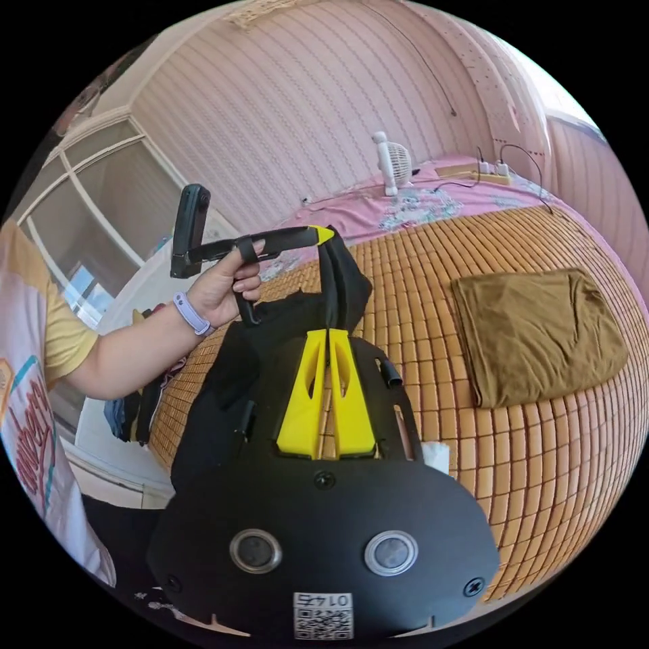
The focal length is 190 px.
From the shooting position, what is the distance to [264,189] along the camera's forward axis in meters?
1.410

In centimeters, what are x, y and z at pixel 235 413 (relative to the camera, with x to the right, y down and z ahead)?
(-20.0, 18.6, 37.7)

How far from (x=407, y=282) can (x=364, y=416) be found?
375 mm

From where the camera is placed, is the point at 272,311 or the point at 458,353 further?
the point at 272,311

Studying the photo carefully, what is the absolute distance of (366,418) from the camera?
66mm

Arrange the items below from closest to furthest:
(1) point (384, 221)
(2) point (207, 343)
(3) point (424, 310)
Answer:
(3) point (424, 310) → (1) point (384, 221) → (2) point (207, 343)

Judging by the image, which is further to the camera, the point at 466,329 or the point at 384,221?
the point at 384,221

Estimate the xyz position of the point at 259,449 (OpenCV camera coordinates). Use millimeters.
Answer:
(-22, 40, 55)

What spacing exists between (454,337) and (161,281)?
5.645ft

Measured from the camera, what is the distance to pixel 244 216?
1649 millimetres

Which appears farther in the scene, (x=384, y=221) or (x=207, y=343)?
(x=207, y=343)

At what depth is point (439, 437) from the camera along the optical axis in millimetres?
191

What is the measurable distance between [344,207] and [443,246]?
2.398 feet

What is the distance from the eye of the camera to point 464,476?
0.477ft

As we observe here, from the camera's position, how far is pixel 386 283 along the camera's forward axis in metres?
0.408

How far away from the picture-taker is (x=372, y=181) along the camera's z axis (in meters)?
1.033

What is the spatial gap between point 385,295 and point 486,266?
23.0 cm

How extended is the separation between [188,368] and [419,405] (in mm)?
854

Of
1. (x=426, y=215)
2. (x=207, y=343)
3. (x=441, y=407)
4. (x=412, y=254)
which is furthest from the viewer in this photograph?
(x=207, y=343)

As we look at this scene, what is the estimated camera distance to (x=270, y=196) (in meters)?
1.465

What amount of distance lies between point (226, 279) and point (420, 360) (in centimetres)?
29.1

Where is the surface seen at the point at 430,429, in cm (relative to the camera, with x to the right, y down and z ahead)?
(13.7, 12.8, 20.3)

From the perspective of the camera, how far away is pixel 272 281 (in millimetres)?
746
